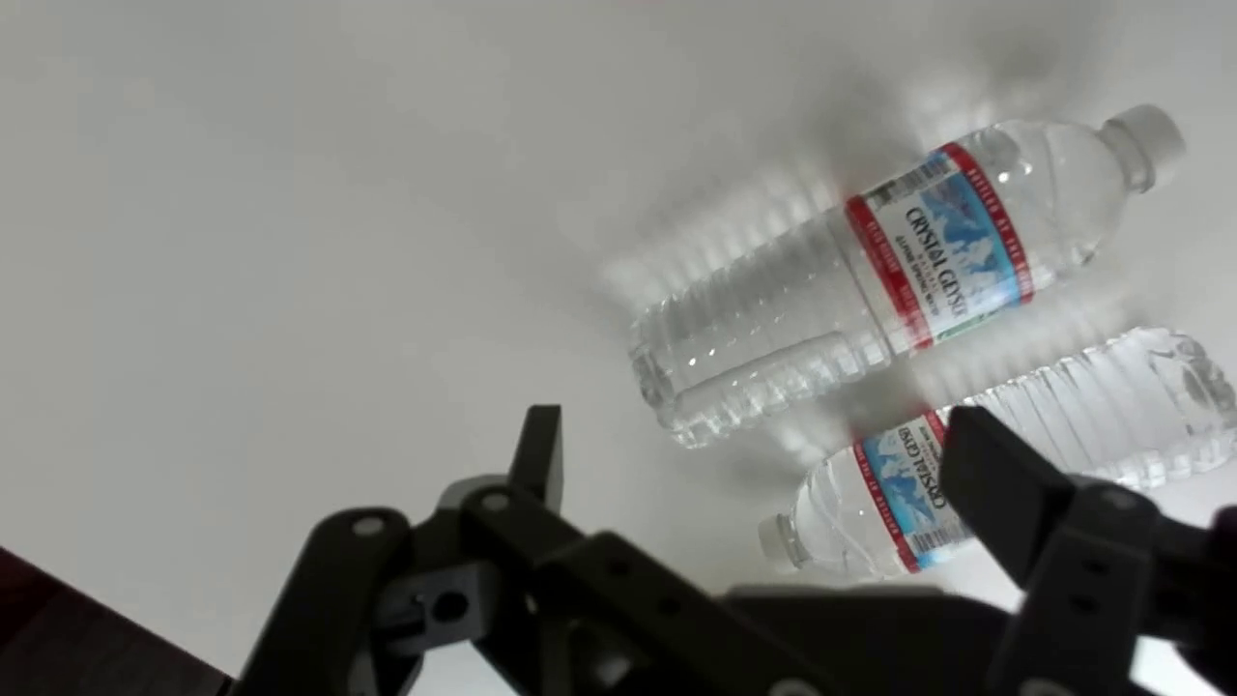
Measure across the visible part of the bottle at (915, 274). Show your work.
Real size ≈ 5.8 cm
Opposite edges: (876, 188), (945, 339)
Size in pixels = √((945 − 876)² + (339 − 188)²) = 166 px
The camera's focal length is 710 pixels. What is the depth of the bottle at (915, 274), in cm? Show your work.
Depth = focal length × real size / size in pixels = 710 × 5.8 / 166 = 24.8 cm
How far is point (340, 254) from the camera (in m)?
0.31
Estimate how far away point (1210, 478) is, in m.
0.36
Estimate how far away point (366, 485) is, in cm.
38.0
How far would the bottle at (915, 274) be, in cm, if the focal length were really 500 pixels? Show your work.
Depth = focal length × real size / size in pixels = 500 × 5.8 / 166 = 17.5 cm
